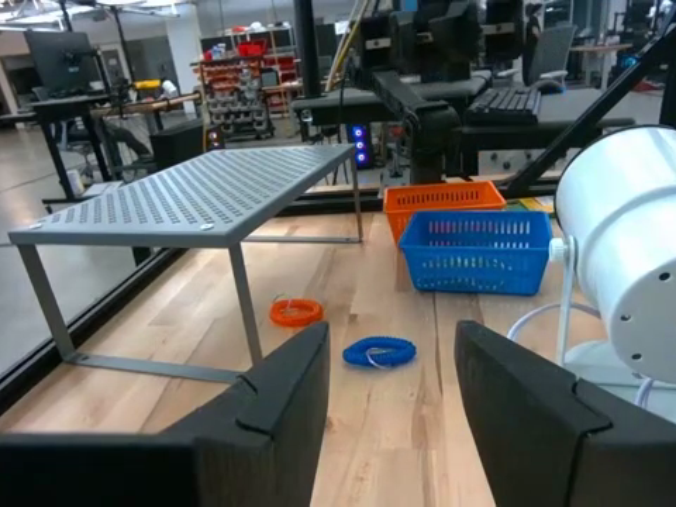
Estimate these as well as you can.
Would the gripper still be short of the grey perforated stand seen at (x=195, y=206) after advancing 60 centimetres in the direction it points? Yes or no?
No

Could you work out how far sideways the hand needs to shift to line up with the grey perforated stand?
The lateral shift required before the jaws line up with the grey perforated stand is 14.9 centimetres to the left.

